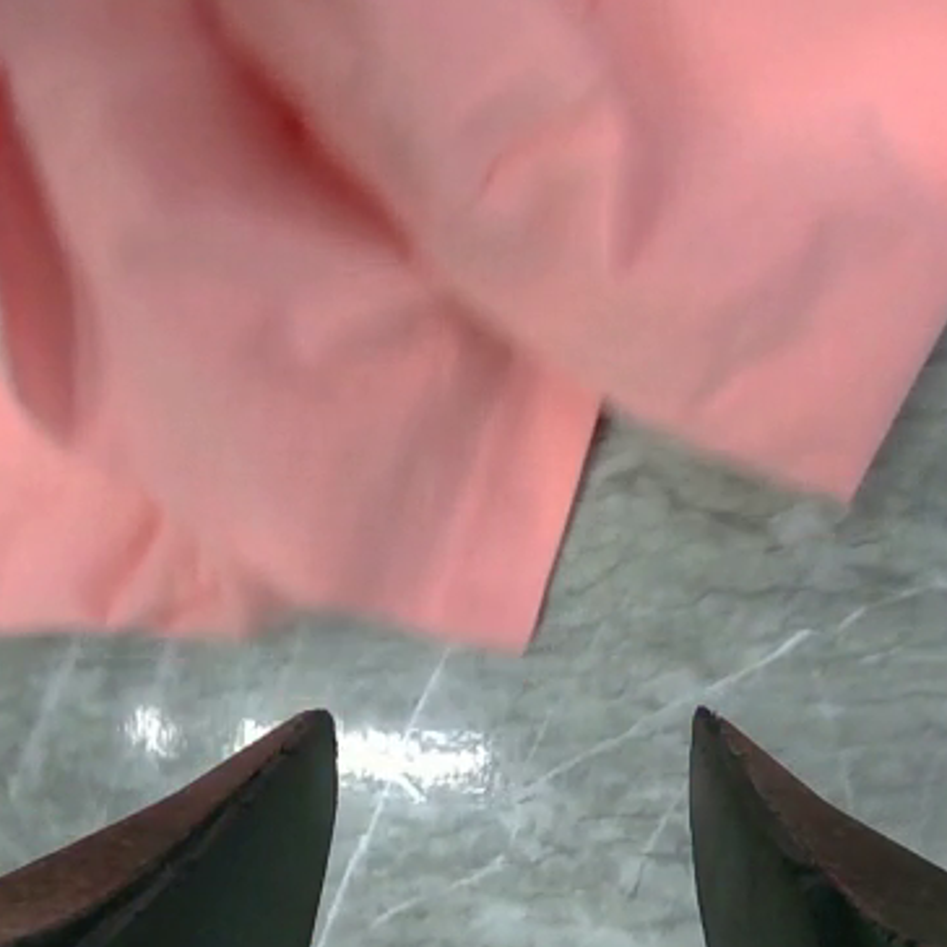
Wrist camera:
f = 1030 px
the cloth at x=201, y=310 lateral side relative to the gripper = left
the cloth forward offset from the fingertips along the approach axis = 0.104 m
